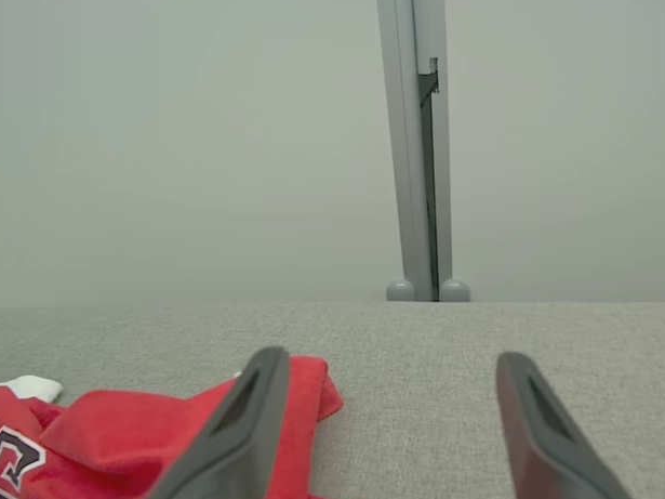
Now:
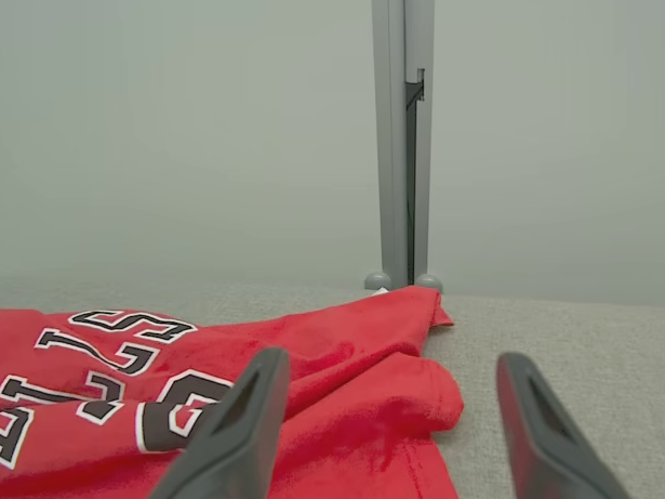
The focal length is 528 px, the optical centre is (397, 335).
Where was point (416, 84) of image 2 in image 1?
[430, 76]
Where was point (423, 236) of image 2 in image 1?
[445, 239]
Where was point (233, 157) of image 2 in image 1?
[240, 169]
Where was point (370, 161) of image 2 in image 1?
[384, 163]
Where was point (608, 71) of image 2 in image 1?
[640, 46]
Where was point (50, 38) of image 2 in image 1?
[45, 58]
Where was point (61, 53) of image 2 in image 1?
[57, 73]
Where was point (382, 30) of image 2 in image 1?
[389, 21]
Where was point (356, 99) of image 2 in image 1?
[365, 97]
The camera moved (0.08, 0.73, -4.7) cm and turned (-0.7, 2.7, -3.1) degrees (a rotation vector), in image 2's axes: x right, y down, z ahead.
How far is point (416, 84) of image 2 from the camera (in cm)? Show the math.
Match in image 1: (430, 76)
Lens distortion: small
Corrected for the turn = (430, 76) rotated by (0.7, -2.7, 3.1) degrees = (419, 70)
Parallax in y = 70 - 84 = -14 px
Pixels from centre = 70 - 335 = -265 px
Depth = (focal length * move down - pixels from centre * move ahead) / parallax = (528 * 0.73 - (-265) * (-4.7)) / (-14) = (385.44 - 1245.5) / (-14) = -860.06 / (-14) = 61.4 cm
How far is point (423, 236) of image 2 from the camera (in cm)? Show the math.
Match in image 1: (445, 239)
Lens distortion: small
Corrected for the turn = (445, 239) rotated by (0.7, -2.7, 3.1) degrees = (425, 235)
Parallax in x = 425 - 423 = 2 px, too small to triangulate
Depth: about 69.9 cm
